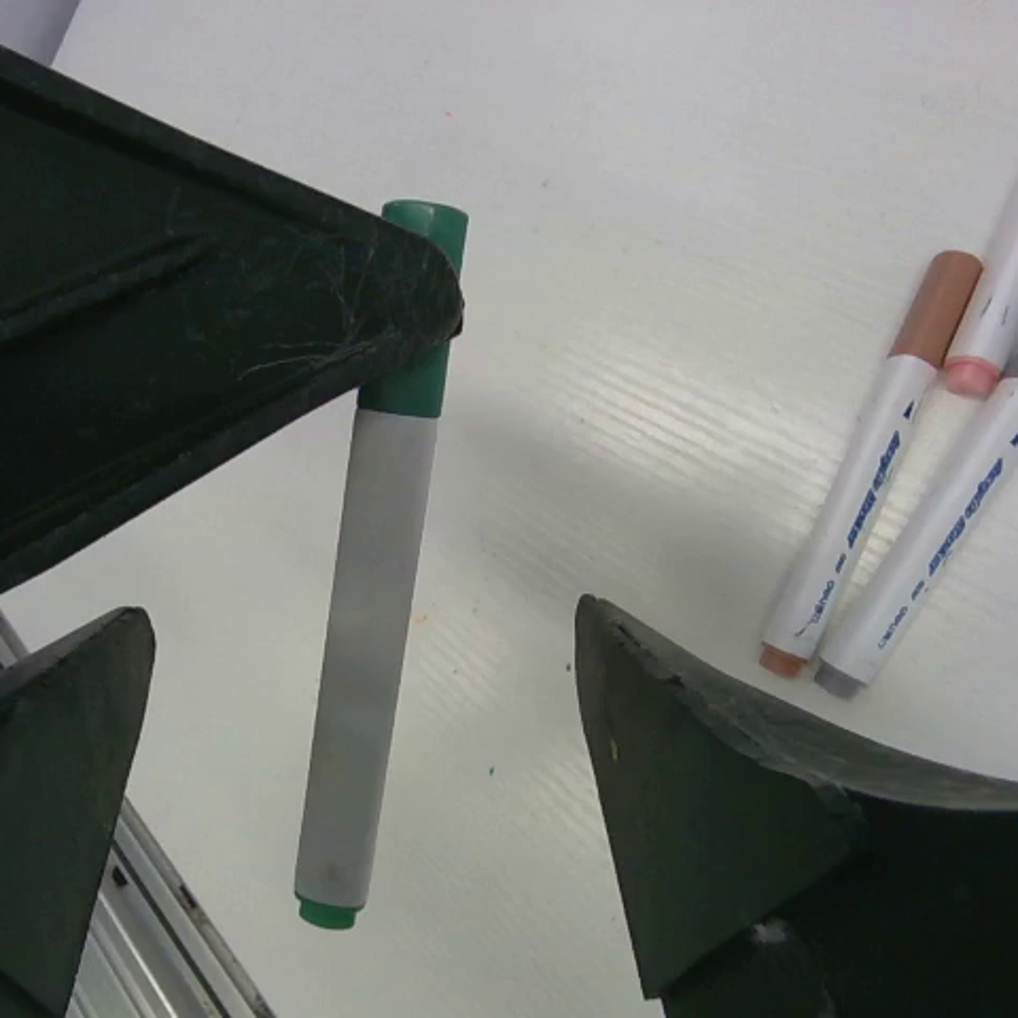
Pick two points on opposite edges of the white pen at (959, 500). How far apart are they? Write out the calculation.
Actual size ≈ 1.3 cm
Edges: (936, 485), (982, 515)
Size in the image = √((982 − 936)² + (515 − 485)²) = 55 px
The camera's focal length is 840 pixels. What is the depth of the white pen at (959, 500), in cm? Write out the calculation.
Distance from the camera = focal length × actual size ÷ size in the image = 840 × 1.3 ÷ 55 = 19.9 cm
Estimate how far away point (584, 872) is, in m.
0.26
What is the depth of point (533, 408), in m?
0.29
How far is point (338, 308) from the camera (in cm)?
10.8
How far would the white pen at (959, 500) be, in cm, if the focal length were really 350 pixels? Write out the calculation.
Distance from the camera = focal length × actual size ÷ size in the image = 350 × 1.3 ÷ 55 = 8.3 cm
